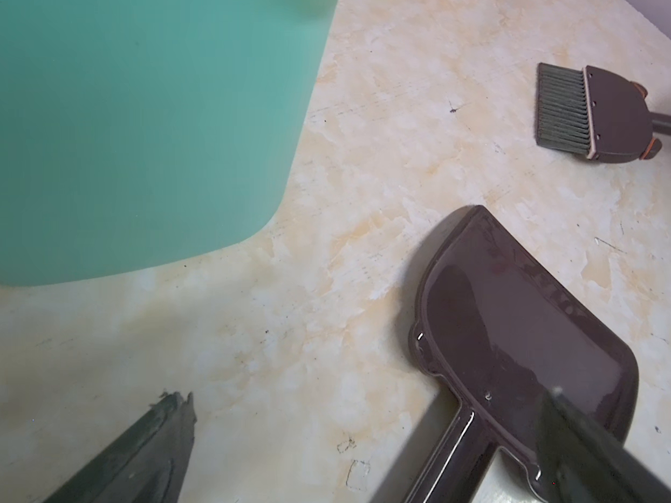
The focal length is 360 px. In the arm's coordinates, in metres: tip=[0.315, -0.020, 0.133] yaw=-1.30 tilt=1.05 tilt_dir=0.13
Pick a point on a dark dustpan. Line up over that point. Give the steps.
Dark dustpan: at (506, 336)
Spot straight below the gripper: (301, 441)
Gap right in the picture ~ 0.142 m
Gap up in the picture ~ 0.060 m
Picture right, in the arm's axes = (cos(yaw), sin(yaw)) = (cos(-1.30), sin(-1.30)) = (0.267, -0.964)
Picture up, in the arm's axes = (-sin(yaw), cos(yaw)) = (0.964, 0.267)
Move = gap right * picture right + gap up * picture up = 0.142 * (0.267, -0.964) + 0.060 * (0.964, 0.267) = (0.096, -0.121) m
Goal = tip + move = (0.315, -0.020) + (0.096, -0.121) = (0.411, -0.141) m
Length of the move = sqrt(0.096**2 + (-0.121)**2) = 0.154 m
Already lined up (within 0.02 m)? 0.154 >= 0.02, so no
